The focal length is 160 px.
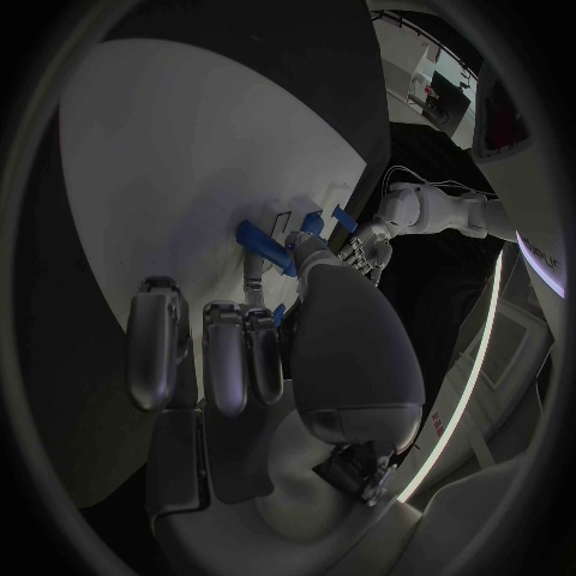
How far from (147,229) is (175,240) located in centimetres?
2.1

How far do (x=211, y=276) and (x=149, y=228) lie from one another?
6.9cm

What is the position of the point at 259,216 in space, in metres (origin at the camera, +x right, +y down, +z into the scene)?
(-0.021, -0.049, 0.135)

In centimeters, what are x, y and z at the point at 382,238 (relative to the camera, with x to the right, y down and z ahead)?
(24.7, -9.7, 35.2)

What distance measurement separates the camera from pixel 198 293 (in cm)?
13.0

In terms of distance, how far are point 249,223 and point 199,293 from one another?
65mm

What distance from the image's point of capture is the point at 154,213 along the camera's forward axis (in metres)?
0.06

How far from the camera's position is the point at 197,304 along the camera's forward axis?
13.6 cm

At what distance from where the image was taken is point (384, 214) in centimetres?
32.9

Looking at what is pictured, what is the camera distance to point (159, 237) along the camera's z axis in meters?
0.07

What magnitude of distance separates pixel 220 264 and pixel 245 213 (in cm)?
4.2

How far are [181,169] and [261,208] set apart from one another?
7.5cm

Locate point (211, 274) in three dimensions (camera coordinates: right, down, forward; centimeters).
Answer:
(-6.2, -0.9, 13.0)

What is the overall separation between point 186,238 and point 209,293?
59 mm

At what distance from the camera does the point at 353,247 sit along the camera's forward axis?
0.37 m

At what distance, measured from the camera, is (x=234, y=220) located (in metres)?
0.12

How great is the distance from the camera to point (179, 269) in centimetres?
10.0

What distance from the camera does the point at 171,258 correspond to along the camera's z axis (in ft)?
0.29
